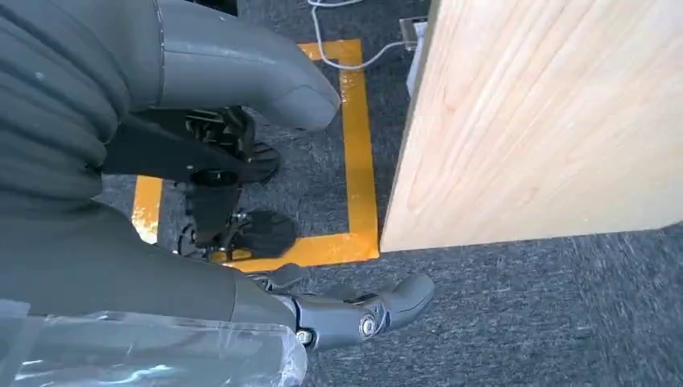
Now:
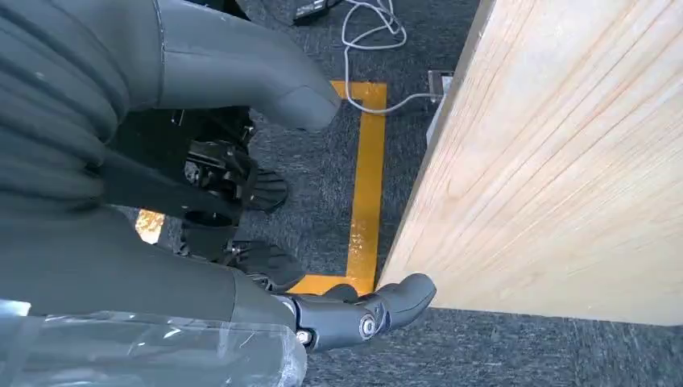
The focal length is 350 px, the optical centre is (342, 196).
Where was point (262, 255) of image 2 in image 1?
[265, 224]
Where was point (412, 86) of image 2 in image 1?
[385, 37]
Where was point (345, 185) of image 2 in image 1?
[335, 145]
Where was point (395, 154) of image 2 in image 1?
[379, 107]
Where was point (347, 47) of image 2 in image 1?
[314, 7]
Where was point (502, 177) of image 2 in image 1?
[496, 74]
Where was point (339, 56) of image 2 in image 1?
[307, 18]
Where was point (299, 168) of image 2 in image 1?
[286, 136]
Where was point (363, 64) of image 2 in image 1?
[333, 23]
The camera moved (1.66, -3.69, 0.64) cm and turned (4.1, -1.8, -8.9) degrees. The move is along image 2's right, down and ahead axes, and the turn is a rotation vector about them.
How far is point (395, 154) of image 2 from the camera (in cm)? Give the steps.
In image 1: (379, 107)
Lens distortion: small
Without the rotation = (379, 107) rotated by (-4.1, 1.8, 8.9) degrees = (401, 140)
Parallax in y = 140 - 154 = -14 px
Pixels from centre = 140 - 196 = -56 px
Depth = (focal length × move down - pixels from centre × move ahead) / parallax = (350 × (-3.69) - (-56) × 0.64) / (-14) = (-1291.5 - (-35.84)) / (-14) = -1255.66 / (-14) = 89.7 cm
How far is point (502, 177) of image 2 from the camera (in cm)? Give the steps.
In image 1: (496, 74)
Lens distortion: small
Without the rotation = (496, 74) rotated by (-4.1, 1.8, 8.9) degrees = (521, 126)
Parallax in y = 126 - 177 = -51 px
Pixels from centre = 126 - 196 = -70 px
Depth = (focal length × move down - pixels from centre × move ahead) / parallax = (350 × (-3.69) - (-70) × 0.64) / (-51) = (-1291.5 - (-44.8)) / (-51) = -1246.7 / (-51) = 24.4 cm
